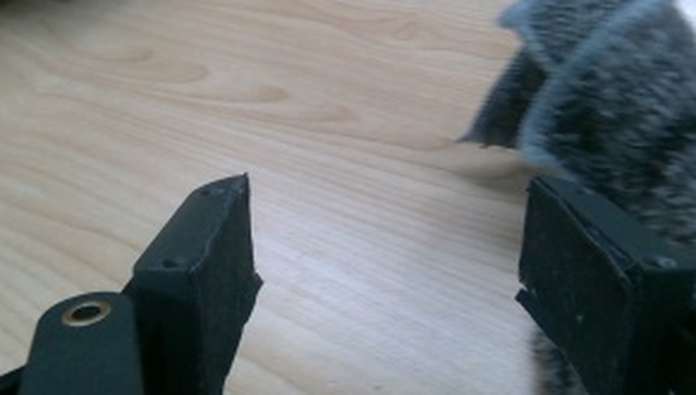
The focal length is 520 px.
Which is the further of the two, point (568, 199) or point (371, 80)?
point (371, 80)

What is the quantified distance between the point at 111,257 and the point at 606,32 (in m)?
0.203

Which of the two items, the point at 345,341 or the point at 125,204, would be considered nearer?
the point at 345,341

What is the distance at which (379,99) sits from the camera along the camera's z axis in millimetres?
239

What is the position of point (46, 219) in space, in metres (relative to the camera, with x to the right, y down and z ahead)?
(-0.139, 0.010, 0.238)

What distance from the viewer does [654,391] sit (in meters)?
0.071

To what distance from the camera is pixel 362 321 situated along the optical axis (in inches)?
7.34

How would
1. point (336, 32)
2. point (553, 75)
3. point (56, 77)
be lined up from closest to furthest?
point (553, 75) < point (336, 32) < point (56, 77)

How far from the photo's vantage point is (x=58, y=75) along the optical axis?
0.956ft

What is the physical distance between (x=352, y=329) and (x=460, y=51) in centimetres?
14.0

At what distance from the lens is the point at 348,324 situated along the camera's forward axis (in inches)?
7.36

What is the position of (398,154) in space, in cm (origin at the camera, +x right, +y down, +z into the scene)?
(2.1, -1.8, 22.1)

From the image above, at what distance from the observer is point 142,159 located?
0.808ft

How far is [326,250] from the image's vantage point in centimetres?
20.4

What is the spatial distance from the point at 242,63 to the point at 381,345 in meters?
0.163

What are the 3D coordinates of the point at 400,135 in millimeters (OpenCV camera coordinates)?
(23, -27, 226)

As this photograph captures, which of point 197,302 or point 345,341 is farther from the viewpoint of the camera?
point 345,341

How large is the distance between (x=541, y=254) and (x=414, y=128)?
14.3 cm

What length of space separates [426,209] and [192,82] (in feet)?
0.471

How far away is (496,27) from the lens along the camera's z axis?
0.818 feet

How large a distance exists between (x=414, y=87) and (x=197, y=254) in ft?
0.606

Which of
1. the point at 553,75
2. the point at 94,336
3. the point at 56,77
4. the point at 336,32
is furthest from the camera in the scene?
the point at 56,77

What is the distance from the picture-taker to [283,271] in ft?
0.664
